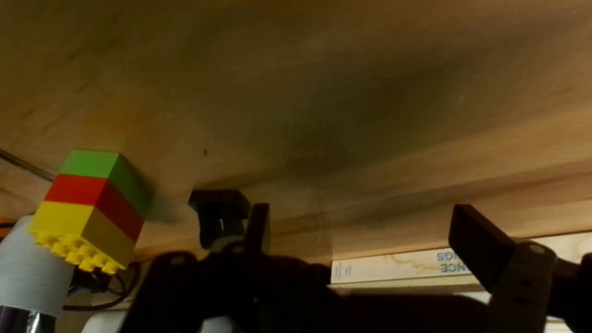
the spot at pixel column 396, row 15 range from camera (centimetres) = 12.0
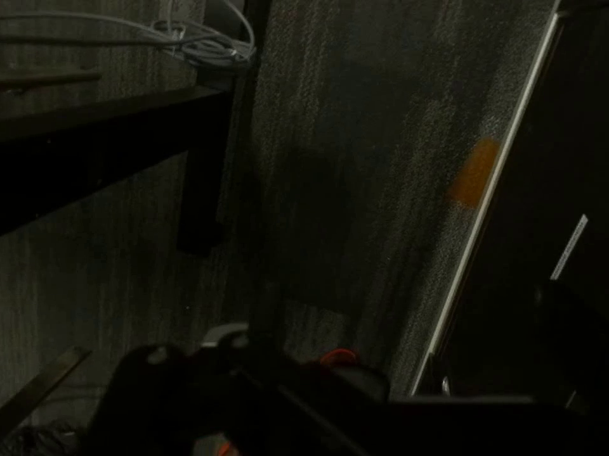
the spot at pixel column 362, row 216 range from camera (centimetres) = 99.1
